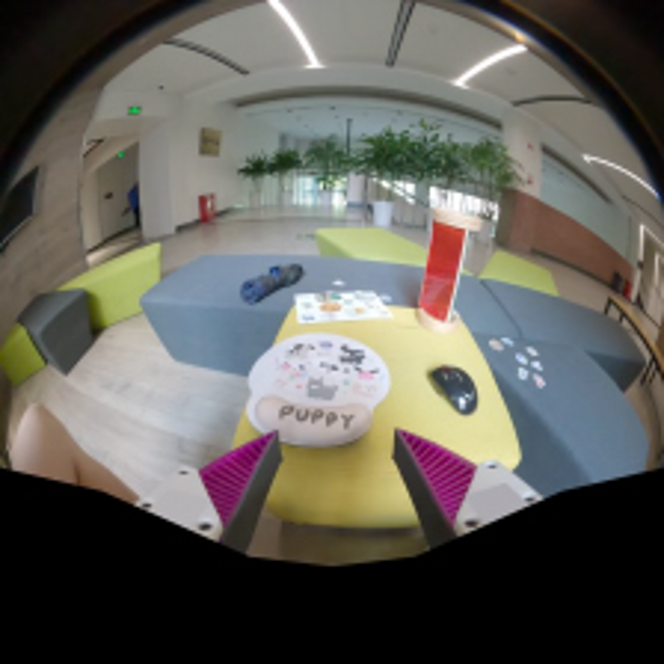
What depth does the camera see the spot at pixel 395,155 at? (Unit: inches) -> It's about 122.1 in away.
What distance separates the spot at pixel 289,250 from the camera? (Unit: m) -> 2.663 m or so.
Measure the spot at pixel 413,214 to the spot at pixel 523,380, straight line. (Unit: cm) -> 467.9 cm or so.
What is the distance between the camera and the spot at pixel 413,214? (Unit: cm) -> Somewhere near 438.3 cm.
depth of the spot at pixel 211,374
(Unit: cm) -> Close to 98.8 cm.
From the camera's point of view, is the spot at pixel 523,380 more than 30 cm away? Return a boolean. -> True
